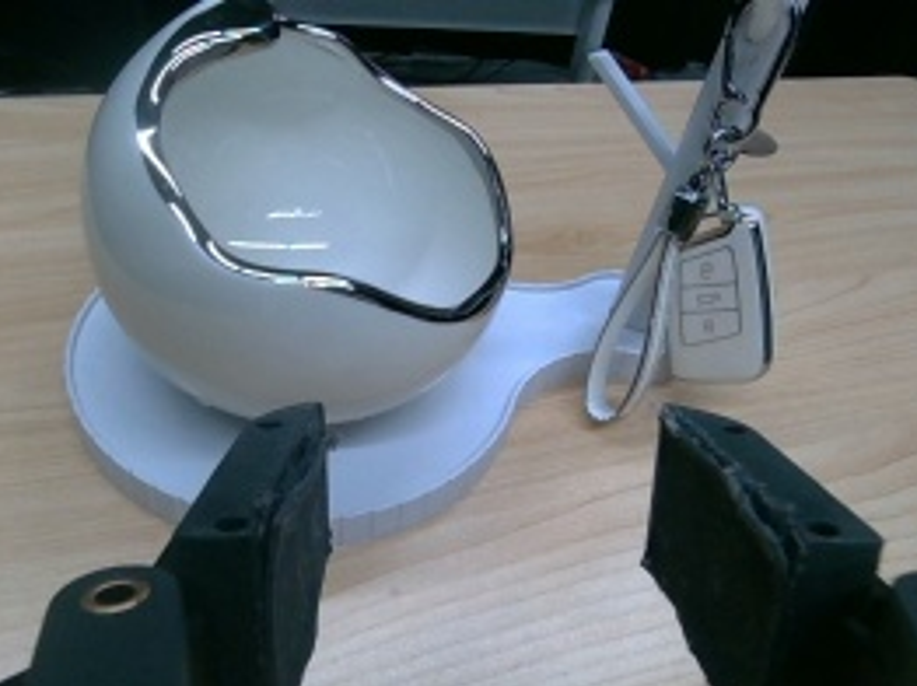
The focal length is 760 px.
If the camera rolled a half turn around its lens axis, which side of the image would the glossy white bowl at (299, 232) be on, right or left?
1. right
2. left
-> 1
Taking min over x of the image's centre point and the glossy white bowl at (299, 232), which would be picked, the object or the centre?
1. the centre
2. the object
-> 2
In a selfie-style mirrored version of this photo, is the white key fob on the left side?
1. no
2. yes
-> 2
Want the white key fob farther from the image centre? Push it from which side, left or right?
1. right
2. left
-> 2
